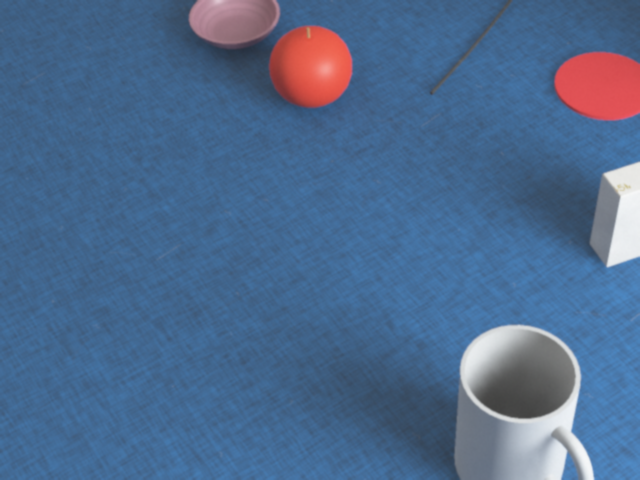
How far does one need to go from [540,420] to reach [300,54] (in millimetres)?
455

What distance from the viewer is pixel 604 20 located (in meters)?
1.203

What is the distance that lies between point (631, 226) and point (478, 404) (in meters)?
0.262

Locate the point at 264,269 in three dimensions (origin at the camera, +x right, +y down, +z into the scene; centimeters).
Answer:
(-4.7, 2.5, 101.0)

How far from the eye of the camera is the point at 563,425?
79.1 cm

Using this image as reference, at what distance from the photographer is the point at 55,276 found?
1016 millimetres

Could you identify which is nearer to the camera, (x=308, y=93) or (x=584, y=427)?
(x=584, y=427)

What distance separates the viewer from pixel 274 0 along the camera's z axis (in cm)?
121.3

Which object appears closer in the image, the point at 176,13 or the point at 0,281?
the point at 0,281

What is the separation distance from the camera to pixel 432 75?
116.1cm

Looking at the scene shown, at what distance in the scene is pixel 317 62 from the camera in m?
1.087

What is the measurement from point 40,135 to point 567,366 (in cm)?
56.7

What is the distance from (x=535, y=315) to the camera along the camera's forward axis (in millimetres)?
964

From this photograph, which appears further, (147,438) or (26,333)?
(26,333)

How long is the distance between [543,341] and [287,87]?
39.5 centimetres

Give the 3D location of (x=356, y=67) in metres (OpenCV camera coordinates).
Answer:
(0.036, -0.168, 1.175)

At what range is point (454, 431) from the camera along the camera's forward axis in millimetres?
896
